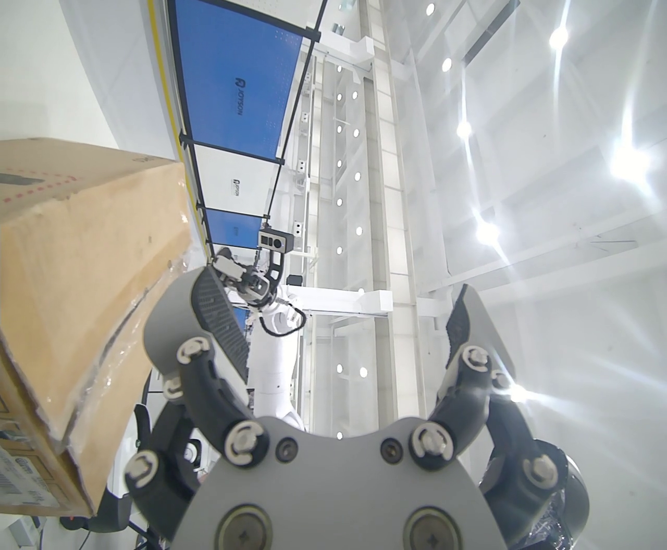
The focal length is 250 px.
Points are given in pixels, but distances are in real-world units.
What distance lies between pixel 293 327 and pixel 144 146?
234.7 centimetres

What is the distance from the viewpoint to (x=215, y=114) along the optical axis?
2.490 metres

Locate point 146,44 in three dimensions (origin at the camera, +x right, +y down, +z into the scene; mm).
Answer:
(-1374, -1624, 1587)

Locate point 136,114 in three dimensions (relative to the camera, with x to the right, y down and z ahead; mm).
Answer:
(-1496, -1174, 1708)

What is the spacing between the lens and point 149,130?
1.951 meters

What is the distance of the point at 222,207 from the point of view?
402.2 centimetres

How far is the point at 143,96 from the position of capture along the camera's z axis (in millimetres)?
1743

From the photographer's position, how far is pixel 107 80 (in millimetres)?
1293

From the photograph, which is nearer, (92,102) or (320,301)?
(92,102)

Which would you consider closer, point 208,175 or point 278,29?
point 278,29

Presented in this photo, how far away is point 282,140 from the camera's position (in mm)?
2861

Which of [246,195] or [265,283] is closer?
[265,283]

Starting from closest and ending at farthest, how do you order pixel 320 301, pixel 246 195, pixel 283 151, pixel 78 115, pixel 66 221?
pixel 66 221, pixel 78 115, pixel 283 151, pixel 246 195, pixel 320 301

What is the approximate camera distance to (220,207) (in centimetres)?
404.9

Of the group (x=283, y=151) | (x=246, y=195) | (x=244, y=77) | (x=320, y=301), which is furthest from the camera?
(x=320, y=301)

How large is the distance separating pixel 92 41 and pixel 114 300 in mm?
1841

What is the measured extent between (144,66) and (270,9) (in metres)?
1.003

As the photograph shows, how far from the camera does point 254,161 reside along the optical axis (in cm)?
310.7

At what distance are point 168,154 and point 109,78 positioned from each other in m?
1.235

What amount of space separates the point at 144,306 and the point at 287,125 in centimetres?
296.4

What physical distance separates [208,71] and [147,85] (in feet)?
1.822

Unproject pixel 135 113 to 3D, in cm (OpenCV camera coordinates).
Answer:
(-148.9, -116.9, 169.4)

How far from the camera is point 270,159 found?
308.6 cm
